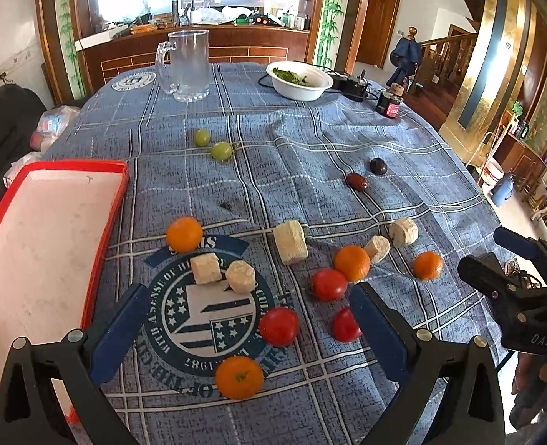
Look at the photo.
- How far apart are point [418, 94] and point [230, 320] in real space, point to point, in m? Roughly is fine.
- The actual distance between point [418, 94] and point [230, 320] is close to 3.65 m.
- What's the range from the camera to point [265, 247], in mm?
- In camera coordinates, point [265, 247] has a depth of 244 mm.
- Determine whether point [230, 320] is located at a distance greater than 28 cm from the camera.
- nope
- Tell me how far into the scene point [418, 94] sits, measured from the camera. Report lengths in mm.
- The estimated depth of point [418, 94] from the camera is 2506 mm.
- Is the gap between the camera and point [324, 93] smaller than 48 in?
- yep
